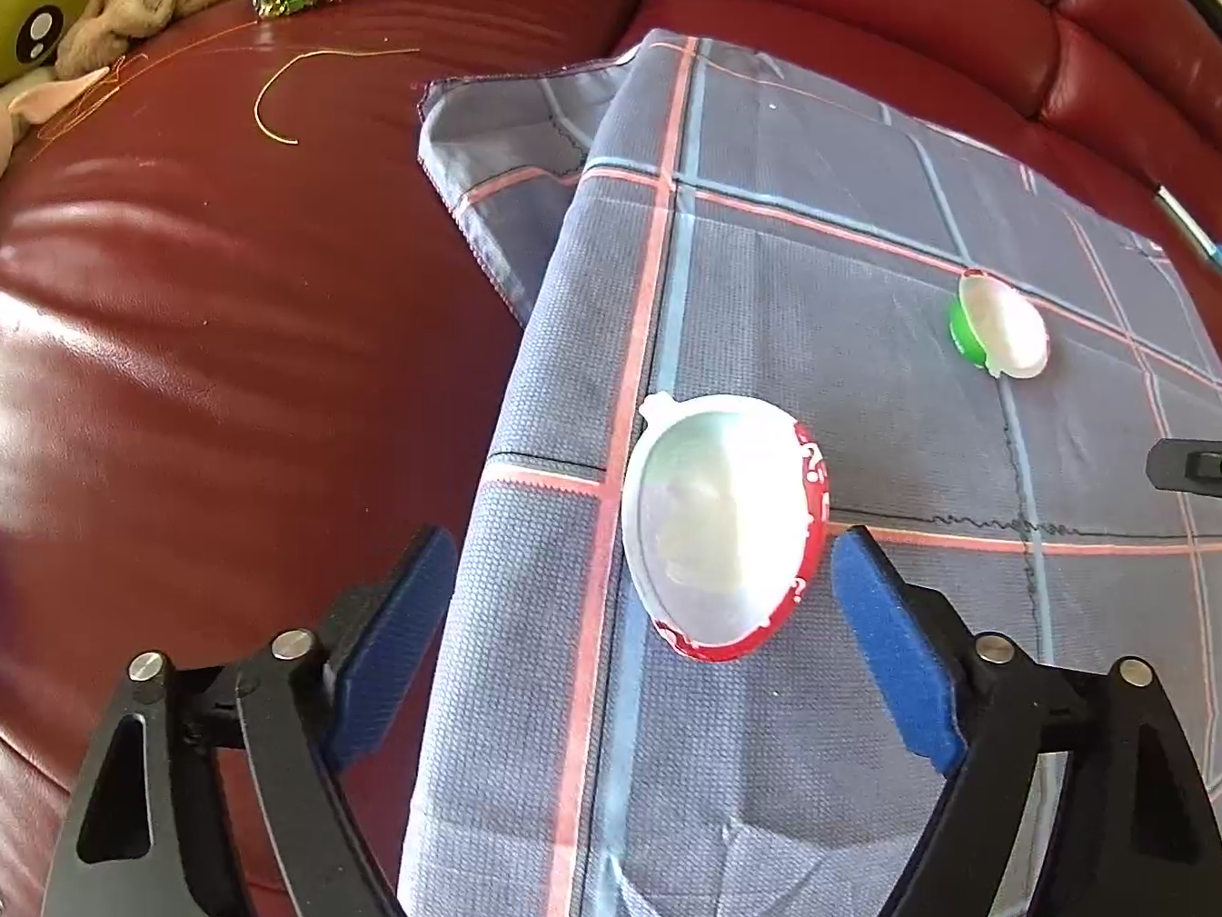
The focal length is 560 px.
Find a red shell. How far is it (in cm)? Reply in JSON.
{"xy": [720, 526], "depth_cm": 14.9}
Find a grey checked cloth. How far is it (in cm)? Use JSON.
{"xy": [839, 708], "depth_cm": 14.1}
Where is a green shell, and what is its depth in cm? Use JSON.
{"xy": [1002, 340], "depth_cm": 22.2}
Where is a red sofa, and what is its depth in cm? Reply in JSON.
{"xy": [203, 344], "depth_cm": 18.7}
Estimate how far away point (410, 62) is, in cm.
32.7
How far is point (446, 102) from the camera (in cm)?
29.7
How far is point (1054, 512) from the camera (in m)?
0.19
